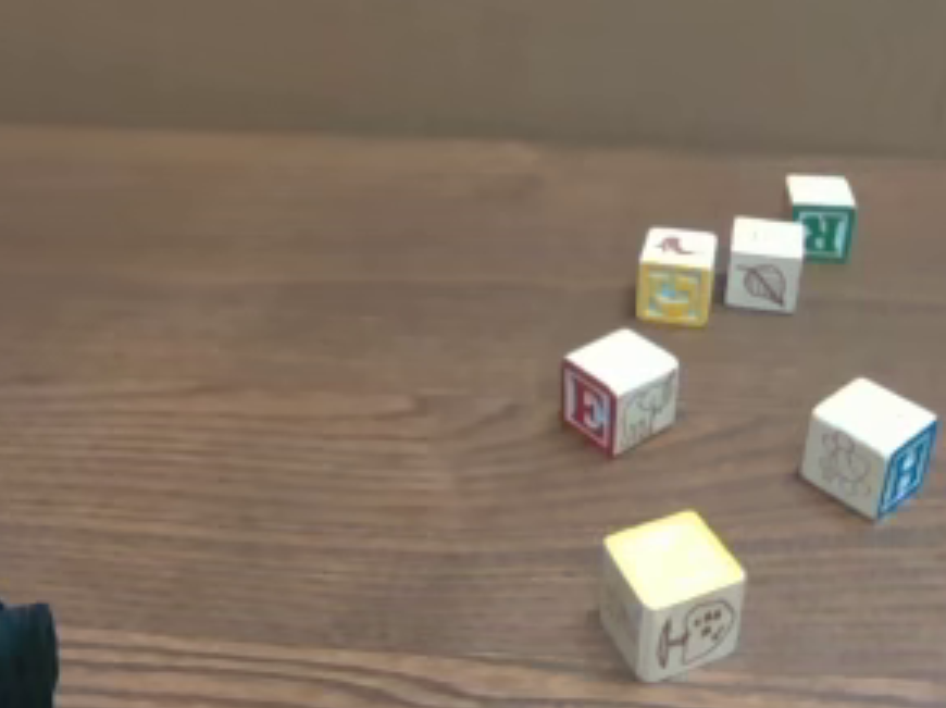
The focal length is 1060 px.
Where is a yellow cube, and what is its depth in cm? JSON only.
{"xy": [673, 582], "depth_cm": 28.2}
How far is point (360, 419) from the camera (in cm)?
39.4
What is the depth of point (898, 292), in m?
0.474
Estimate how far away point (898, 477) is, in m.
0.344
